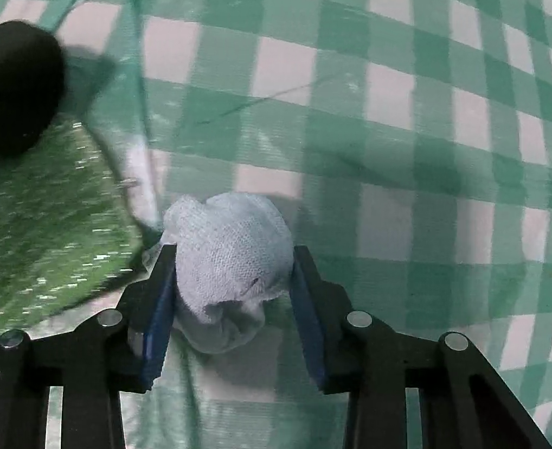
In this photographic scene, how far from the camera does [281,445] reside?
123mm

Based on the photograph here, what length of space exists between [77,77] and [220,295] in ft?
0.376

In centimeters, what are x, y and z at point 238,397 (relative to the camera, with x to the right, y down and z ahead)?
(-1.3, 7.1, 12.3)

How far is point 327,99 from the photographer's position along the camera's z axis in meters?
0.143

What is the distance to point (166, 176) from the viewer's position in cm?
13.0

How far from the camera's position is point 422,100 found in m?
0.151

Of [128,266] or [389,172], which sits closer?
[128,266]

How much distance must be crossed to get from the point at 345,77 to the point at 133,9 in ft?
0.357

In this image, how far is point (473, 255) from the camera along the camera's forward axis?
0.496ft

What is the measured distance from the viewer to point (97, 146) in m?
0.123

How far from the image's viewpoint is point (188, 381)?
12.0 centimetres

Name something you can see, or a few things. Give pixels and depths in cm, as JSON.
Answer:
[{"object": "checked tablecloth", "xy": [412, 103], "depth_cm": 15.0}, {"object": "pale balled sock", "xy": [233, 255], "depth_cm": 10.0}]

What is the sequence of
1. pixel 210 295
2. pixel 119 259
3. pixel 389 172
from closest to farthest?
1. pixel 210 295
2. pixel 119 259
3. pixel 389 172

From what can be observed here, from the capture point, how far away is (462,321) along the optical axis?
5.82 inches

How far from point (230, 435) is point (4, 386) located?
9.6 centimetres

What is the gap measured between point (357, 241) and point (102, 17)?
16.0 cm

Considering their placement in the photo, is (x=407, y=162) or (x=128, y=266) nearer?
(x=128, y=266)

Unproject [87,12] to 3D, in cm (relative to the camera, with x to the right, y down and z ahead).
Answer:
(-9.2, -10.2, 12.1)
